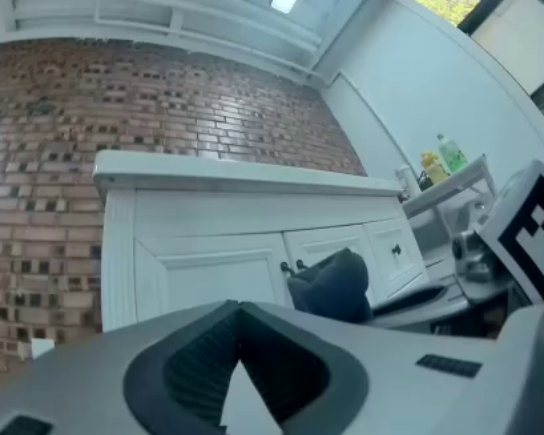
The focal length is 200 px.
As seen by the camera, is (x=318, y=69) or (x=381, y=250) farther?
(x=318, y=69)

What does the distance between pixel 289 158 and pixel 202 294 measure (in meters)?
1.187

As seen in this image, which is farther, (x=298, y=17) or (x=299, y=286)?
(x=298, y=17)

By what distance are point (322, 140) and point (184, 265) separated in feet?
5.570

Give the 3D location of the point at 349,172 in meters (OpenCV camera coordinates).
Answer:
(0.676, -0.382, 1.697)

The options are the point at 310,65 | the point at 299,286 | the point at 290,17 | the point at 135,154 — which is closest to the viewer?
the point at 299,286

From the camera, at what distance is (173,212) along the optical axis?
33.3 centimetres

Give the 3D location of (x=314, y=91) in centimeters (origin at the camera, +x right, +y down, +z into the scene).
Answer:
(56.5, -152.6, 219.4)

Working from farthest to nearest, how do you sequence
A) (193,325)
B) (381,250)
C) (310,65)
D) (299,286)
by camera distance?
(310,65) > (381,250) > (299,286) > (193,325)

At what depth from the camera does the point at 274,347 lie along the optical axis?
0.082 m

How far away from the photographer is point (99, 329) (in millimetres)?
480

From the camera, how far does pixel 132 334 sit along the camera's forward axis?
0.202ft

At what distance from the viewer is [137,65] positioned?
0.994 meters

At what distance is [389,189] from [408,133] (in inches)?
47.17

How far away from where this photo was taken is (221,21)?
142.4cm

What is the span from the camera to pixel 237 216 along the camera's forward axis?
15.82 inches

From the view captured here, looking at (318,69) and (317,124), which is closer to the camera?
(317,124)

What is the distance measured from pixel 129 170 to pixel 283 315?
1.043 ft

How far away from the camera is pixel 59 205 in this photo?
0.526 m

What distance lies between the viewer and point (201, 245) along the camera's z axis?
340 mm

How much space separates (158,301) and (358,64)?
255.4 centimetres

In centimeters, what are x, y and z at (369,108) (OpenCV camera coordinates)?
(98.9, -104.4, 176.2)

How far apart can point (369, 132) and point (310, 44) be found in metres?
1.303
